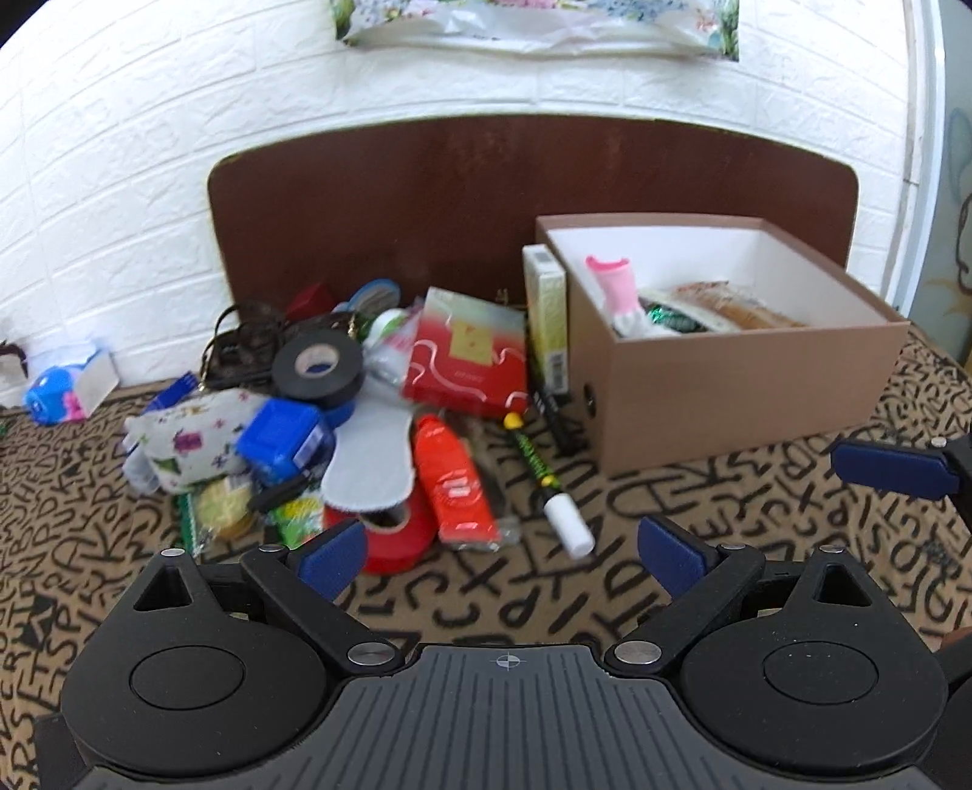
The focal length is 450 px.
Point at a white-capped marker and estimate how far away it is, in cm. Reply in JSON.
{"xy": [550, 487], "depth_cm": 30.4}
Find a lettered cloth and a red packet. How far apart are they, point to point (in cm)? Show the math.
Lettered cloth: pixel (699, 517), depth ≈ 29.0 cm
Red packet: pixel (453, 480), depth ≈ 28.9 cm
Offset across the image ≈ 17.1 cm
Depth offset = 29.0 - 28.9 = 0.1 cm
Total distance = sqrt(offset across the image^2 + depth offset^2) = sqrt(17.1^2 + 0.1^2) = 17.1 cm
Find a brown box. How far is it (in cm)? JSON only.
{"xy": [735, 377], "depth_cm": 28.3}
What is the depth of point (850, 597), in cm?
6.6
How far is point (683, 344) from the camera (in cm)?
26.0
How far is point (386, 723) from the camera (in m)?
0.04
